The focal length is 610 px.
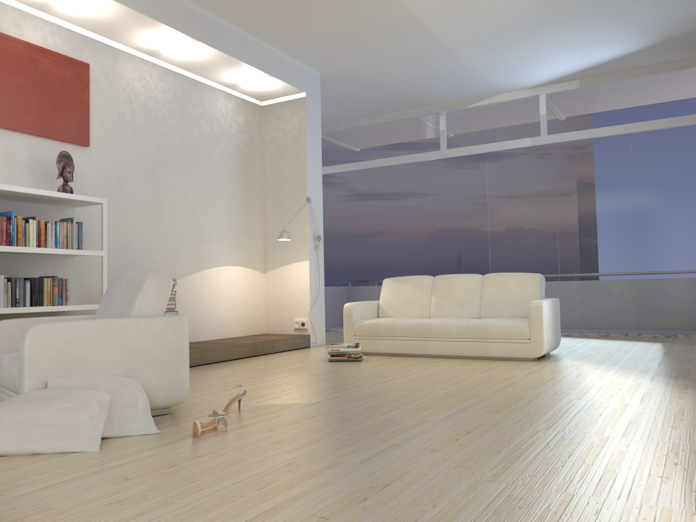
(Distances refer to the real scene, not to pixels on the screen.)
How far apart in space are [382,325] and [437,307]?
2.33 ft

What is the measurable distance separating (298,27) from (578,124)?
37.2 feet

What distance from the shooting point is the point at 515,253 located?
898cm

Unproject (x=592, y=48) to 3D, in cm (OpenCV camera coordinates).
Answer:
(298, -259, 745)

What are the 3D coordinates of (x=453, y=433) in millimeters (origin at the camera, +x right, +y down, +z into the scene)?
(515, 838, 2975)

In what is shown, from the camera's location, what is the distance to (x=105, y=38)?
6002mm

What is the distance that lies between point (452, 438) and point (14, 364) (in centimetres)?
228

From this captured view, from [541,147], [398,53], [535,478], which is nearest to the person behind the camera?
[535,478]

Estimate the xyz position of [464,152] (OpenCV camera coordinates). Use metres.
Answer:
(1.80, -1.66, 9.39)

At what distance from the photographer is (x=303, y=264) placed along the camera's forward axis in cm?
772

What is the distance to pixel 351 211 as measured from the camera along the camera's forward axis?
47.0 feet

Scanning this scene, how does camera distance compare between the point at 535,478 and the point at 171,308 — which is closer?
the point at 535,478

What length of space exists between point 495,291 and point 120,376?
14.0 ft

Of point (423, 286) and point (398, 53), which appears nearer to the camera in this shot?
point (423, 286)

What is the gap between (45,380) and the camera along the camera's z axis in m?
3.07

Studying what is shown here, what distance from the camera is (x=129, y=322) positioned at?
132 inches

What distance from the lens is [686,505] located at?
6.37ft

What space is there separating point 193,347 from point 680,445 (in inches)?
183

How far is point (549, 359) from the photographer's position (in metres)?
5.86

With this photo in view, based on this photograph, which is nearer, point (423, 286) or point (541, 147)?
point (423, 286)

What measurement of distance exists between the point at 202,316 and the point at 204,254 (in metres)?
0.72

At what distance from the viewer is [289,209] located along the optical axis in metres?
7.86

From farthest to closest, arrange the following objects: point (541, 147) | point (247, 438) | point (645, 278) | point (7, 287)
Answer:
point (541, 147) → point (645, 278) → point (7, 287) → point (247, 438)
